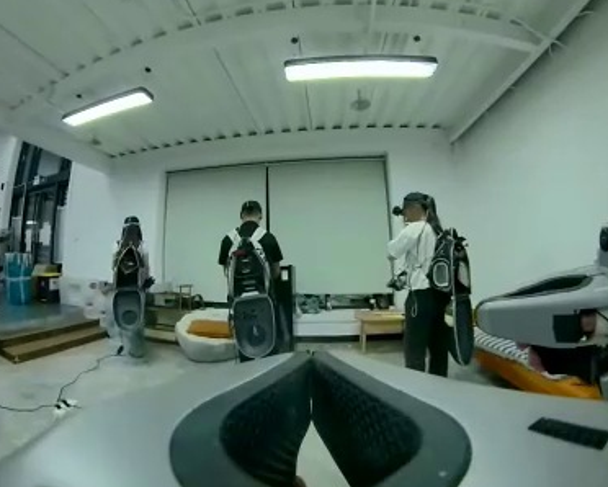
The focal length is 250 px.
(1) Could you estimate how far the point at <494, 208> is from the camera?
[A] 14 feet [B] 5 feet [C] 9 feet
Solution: [C]
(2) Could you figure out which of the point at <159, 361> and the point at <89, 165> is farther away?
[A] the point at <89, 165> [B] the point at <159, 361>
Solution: [A]
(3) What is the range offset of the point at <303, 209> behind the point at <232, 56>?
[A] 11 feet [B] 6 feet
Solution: [B]
